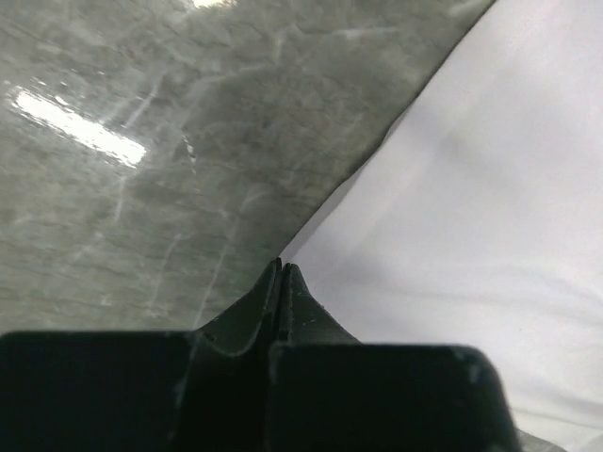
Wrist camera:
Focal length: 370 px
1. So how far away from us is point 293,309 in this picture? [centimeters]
9.5 cm
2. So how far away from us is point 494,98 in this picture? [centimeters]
16.3 cm
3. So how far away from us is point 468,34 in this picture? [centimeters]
14.9 cm
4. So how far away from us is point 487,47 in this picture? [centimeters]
15.2 cm
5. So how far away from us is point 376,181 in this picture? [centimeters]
17.0 cm
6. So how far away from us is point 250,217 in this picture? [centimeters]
16.2 cm
